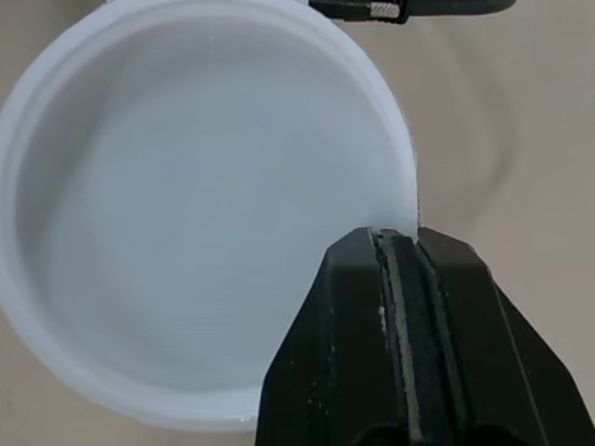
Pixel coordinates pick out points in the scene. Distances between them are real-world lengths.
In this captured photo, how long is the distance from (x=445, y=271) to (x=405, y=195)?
2.8 cm

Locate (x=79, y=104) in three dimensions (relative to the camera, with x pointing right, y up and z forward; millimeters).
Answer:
(-35, 19, 96)

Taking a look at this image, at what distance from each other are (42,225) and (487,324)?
72mm

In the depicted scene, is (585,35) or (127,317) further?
(585,35)

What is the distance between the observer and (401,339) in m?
0.06

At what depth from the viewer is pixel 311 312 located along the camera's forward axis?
71 mm

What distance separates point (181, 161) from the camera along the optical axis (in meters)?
0.11

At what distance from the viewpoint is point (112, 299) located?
0.335 feet

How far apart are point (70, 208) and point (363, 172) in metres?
0.05

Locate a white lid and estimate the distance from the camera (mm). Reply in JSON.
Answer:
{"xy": [190, 202], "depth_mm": 107}

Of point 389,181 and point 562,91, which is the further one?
point 562,91

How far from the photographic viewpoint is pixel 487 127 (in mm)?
252

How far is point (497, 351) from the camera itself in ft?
0.20

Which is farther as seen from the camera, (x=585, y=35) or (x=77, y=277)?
(x=585, y=35)

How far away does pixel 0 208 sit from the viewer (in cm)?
9.0

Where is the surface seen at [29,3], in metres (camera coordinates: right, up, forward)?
(-0.105, 0.086, 0.232)

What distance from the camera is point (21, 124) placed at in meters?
0.09
